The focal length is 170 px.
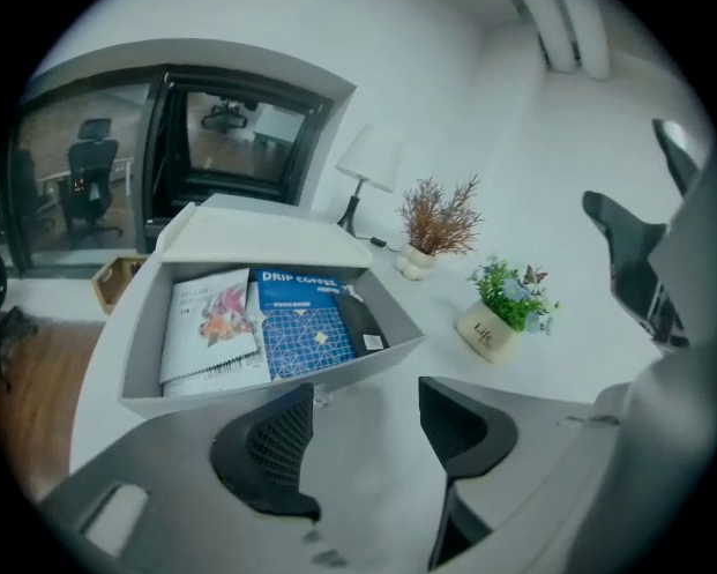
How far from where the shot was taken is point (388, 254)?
1.910 ft

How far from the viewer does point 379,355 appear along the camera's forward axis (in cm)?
14.0

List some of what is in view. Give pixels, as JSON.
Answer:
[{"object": "drawer box", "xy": [275, 384]}]

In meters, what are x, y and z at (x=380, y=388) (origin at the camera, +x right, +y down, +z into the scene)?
(0.023, 0.106, 0.164)

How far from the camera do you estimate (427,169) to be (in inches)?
34.93

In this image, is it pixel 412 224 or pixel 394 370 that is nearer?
pixel 394 370

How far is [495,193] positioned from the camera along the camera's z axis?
0.728 meters

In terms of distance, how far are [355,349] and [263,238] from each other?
155 mm

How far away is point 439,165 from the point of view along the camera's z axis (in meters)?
0.827

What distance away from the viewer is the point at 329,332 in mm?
158

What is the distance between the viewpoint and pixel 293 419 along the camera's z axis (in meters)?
0.074

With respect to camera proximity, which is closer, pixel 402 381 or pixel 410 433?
pixel 410 433

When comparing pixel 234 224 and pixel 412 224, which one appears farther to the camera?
pixel 412 224

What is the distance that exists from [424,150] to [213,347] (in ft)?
3.863

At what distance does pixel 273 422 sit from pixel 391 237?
2.956ft

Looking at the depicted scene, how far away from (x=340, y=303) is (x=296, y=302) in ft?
0.156

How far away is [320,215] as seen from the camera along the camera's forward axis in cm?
71.7

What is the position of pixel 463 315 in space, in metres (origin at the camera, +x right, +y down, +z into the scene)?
(0.215, 0.059, 0.322)
